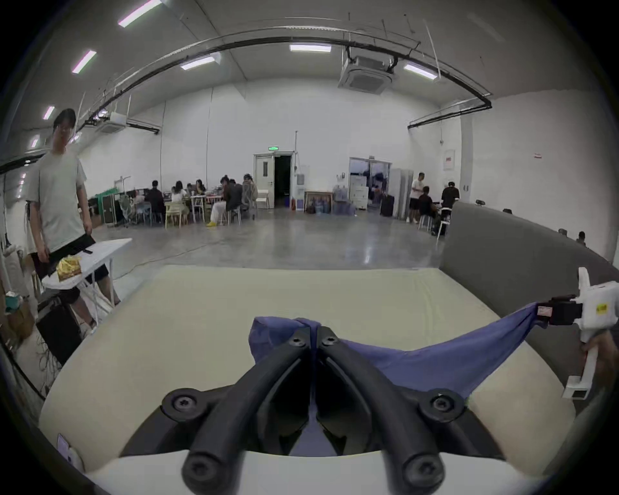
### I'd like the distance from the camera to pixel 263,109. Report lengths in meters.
It's about 5.350 m away.

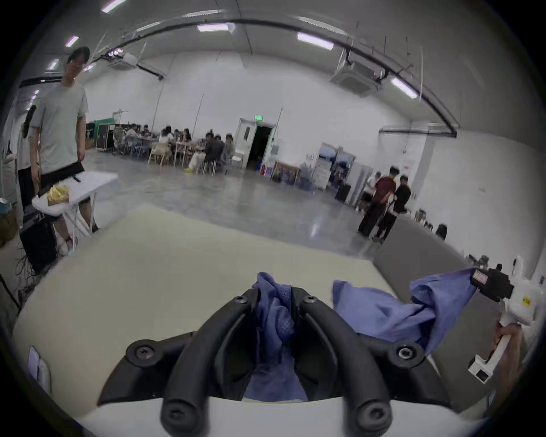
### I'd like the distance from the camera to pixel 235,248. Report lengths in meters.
It's about 0.932 m away.

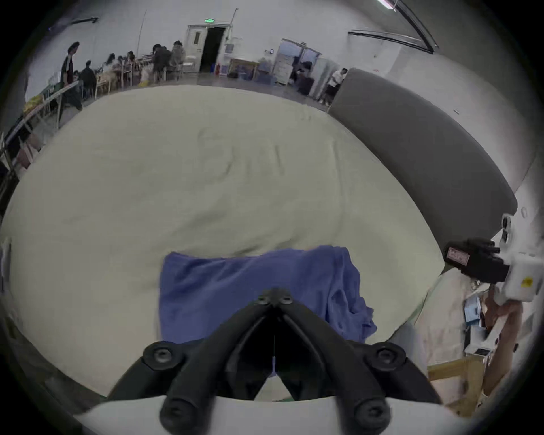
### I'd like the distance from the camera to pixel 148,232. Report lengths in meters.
It's about 0.203 m away.

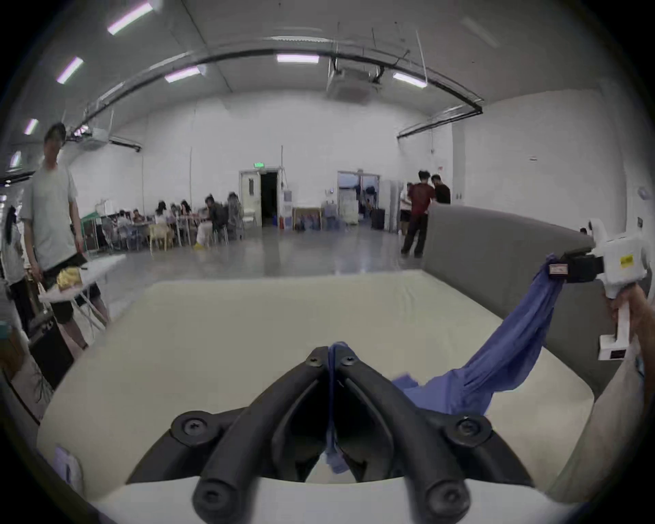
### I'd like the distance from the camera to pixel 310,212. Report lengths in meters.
It's about 6.376 m away.

